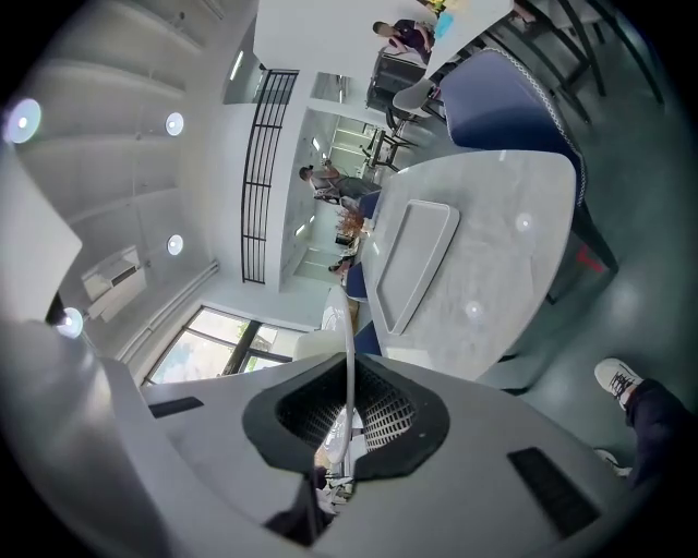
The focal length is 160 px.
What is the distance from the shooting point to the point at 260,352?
3524mm

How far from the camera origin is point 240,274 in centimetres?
488.8

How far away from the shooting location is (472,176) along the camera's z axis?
0.925ft

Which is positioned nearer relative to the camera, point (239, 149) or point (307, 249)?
point (239, 149)

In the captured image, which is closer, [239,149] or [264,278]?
[239,149]

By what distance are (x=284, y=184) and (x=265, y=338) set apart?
405.3 centimetres

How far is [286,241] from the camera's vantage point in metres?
4.819

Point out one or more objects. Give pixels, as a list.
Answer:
- plate (349, 326)

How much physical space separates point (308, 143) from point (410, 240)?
15.880 ft

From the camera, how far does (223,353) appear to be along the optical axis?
3.225m

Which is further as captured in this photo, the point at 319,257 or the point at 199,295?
the point at 319,257

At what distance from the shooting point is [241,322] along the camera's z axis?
4121 millimetres

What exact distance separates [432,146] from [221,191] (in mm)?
4943

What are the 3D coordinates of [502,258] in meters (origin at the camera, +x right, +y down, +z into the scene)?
(0.236, -0.027, 0.206)

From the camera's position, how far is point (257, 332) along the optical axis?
13.161 feet

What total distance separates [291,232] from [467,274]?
5.370 metres

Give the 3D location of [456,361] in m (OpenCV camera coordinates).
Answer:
(0.188, 0.154, 0.250)

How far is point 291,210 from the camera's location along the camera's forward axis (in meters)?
4.431
